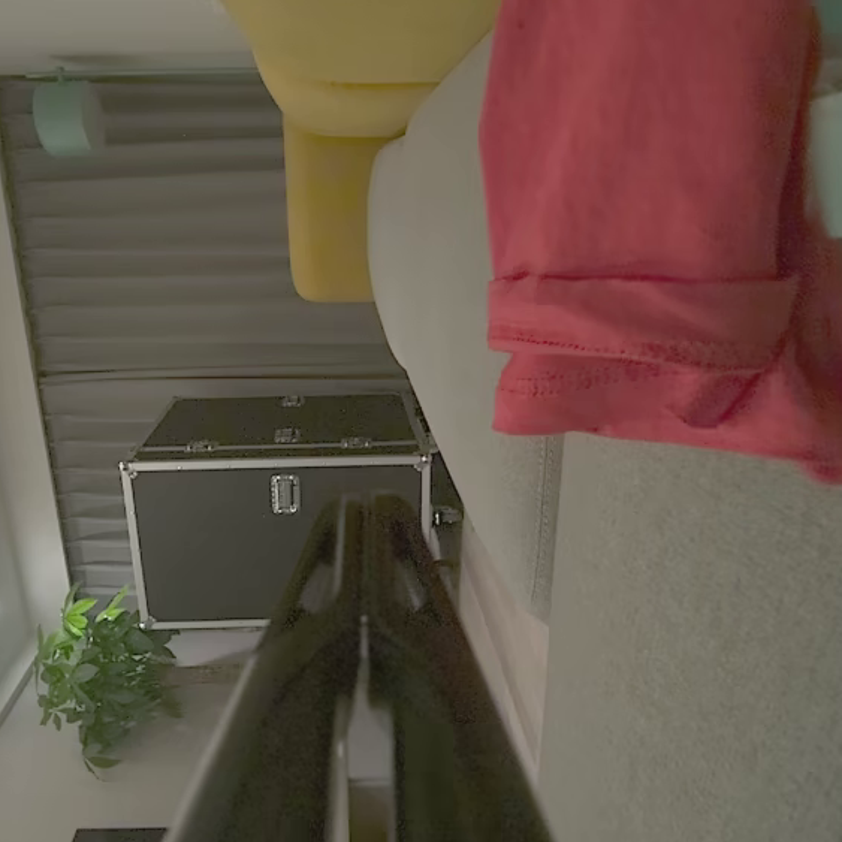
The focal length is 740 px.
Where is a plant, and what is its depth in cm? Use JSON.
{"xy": [100, 660], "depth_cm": 332.8}
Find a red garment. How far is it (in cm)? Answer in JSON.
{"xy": [673, 301], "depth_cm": 14.0}
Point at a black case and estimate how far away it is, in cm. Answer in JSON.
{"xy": [247, 462], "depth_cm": 274.8}
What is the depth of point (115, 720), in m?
3.376
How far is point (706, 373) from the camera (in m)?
0.146
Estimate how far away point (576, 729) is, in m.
0.361
